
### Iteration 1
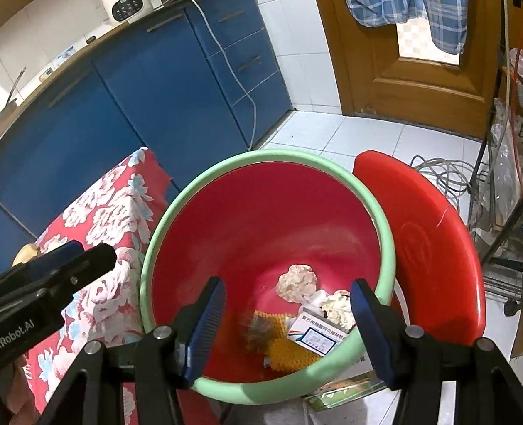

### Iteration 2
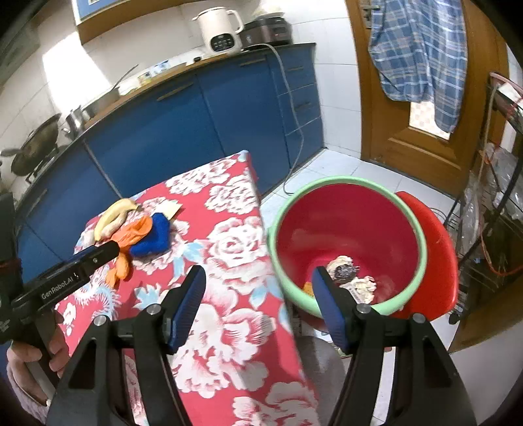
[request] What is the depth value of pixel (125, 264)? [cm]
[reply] 28.2 cm
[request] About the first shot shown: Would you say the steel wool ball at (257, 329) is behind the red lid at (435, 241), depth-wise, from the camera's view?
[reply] Yes
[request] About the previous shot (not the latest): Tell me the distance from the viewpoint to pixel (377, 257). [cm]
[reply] 19.8 cm
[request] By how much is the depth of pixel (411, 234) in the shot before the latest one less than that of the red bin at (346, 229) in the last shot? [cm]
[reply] 13.8 cm
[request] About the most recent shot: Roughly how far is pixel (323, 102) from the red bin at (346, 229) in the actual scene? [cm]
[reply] 108.1 cm
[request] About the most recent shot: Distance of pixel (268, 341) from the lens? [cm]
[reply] 18.0 cm
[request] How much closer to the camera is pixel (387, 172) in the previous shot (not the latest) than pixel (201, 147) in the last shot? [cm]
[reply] 48.7 cm
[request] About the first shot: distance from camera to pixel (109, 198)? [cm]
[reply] 34.5 cm
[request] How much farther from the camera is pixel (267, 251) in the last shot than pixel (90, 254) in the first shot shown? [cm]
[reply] 13.3 cm
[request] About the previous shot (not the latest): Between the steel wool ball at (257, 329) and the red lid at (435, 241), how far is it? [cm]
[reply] 29.5 cm
